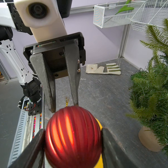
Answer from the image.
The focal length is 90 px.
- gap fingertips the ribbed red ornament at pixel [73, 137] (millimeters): 27
